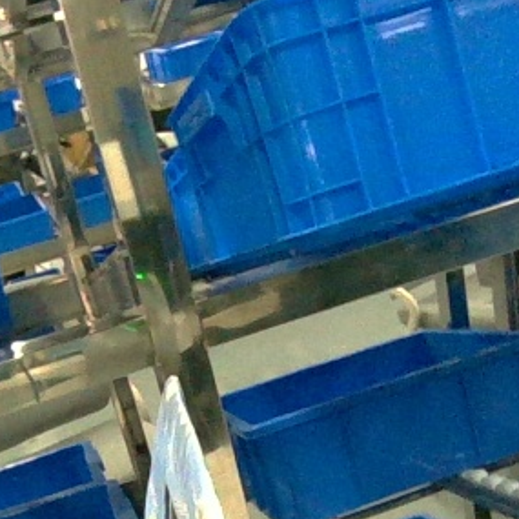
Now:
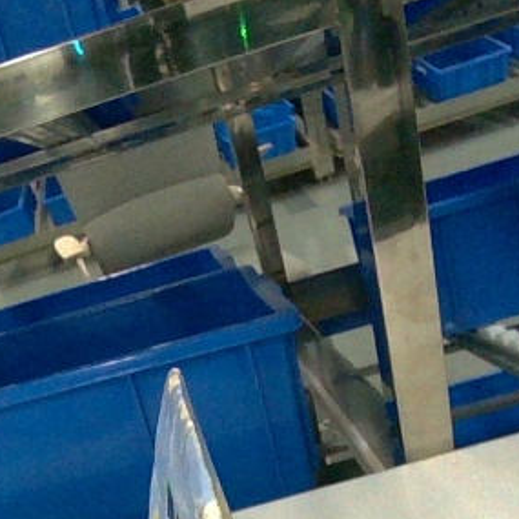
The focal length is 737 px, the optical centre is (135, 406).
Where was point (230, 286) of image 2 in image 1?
[100, 497]
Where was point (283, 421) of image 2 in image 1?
out of view
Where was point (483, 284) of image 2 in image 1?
[321, 486]
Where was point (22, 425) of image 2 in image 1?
out of view
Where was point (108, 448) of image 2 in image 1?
out of view
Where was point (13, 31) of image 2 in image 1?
out of view
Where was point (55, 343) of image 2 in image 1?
out of view
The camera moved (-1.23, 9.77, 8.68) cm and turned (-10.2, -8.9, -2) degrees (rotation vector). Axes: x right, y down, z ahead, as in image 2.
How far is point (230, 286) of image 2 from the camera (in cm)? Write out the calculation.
Match in image 1: (100, 497)
Lens distortion: small
Without the rotation = (100, 497) rotated by (10.2, 8.9, 2) degrees = (214, 366)
Disparity in y = 366 − 286 = 80 px
Pixels from centre = 366 − 406 = -40 px
Depth = (focal length × move down − pixels from centre × move ahead) ÷ disparity = (737 × 9.77 − (-40) × 8.68) ÷ 80 = (7200.49 − (-347.2)) ÷ 80 = 7547.69 ÷ 80 = 94.3 cm
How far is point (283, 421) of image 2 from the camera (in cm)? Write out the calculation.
Match in image 1: out of view, so can't triangulate
Depth ≈ 61.9 cm
